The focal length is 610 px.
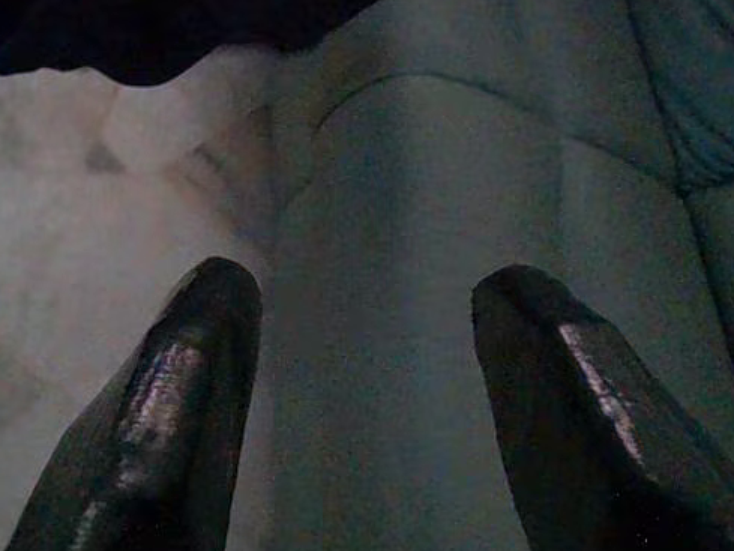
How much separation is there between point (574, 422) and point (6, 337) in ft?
2.328

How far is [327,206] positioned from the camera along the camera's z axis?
0.543 m

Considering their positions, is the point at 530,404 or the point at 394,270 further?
the point at 394,270

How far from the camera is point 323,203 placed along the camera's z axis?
0.551m

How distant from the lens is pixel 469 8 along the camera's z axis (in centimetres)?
54.8

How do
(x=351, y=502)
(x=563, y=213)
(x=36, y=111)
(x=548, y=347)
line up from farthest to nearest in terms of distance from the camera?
(x=36, y=111), (x=563, y=213), (x=351, y=502), (x=548, y=347)

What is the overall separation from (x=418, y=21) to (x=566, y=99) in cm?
18.2

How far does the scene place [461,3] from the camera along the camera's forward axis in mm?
546

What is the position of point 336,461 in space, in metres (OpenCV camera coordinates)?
(-0.023, 0.138, 0.453)

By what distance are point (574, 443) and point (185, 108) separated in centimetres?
85.0

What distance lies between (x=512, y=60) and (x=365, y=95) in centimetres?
14.6

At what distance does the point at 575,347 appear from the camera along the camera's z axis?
7.3 cm

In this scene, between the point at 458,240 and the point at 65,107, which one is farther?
the point at 65,107

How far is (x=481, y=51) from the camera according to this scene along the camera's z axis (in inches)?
21.13

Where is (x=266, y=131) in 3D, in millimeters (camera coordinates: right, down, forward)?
(-150, -214, 881)

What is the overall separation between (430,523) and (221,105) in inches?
26.25

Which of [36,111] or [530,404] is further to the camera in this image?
[36,111]

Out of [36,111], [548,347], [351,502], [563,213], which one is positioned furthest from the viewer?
[36,111]

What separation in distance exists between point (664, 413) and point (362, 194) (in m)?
0.450

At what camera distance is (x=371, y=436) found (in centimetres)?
43.2

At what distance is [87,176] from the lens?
2.415ft

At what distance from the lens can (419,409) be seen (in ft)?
1.376

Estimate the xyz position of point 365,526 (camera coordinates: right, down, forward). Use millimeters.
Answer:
(-2, 169, 415)
